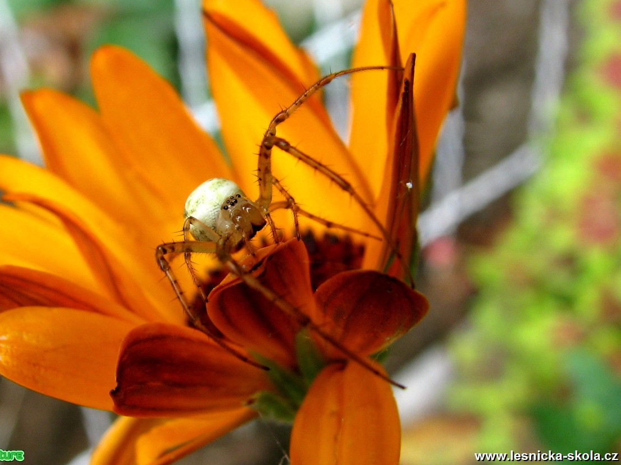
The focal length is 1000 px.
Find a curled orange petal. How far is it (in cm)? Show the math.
Location: (398, 189)
Opposite edges: (390, 273), (413, 54)
Size in the image = sqrt((413 - 390)**2 + (273 - 54)**2) = 220 px
Real size ~ 1.7 cm
Depth = focal length * real size / size in the image = 1000 * 1.7 / 220 = 7.7 cm
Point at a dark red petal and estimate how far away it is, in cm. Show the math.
Location: (179, 374)
Opposite edges: (118, 369), (265, 381)
Size in the image = sqrt((265 - 118)**2 + (381 - 369)**2) = 147 px
Real size ~ 1.2 cm
Depth = focal length * real size / size in the image = 1000 * 1.2 / 147 = 8.2 cm
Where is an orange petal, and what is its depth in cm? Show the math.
Location: (256, 109)
Opposite edges: (204, 18), (359, 228)
Size in the image = sqrt((359 - 204)**2 + (228 - 18)**2) = 261 px
Real size ~ 2.6 cm
Depth = focal length * real size / size in the image = 1000 * 2.6 / 261 = 10.0 cm
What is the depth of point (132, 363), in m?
0.073
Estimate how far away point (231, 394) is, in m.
0.082
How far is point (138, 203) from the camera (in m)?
0.103
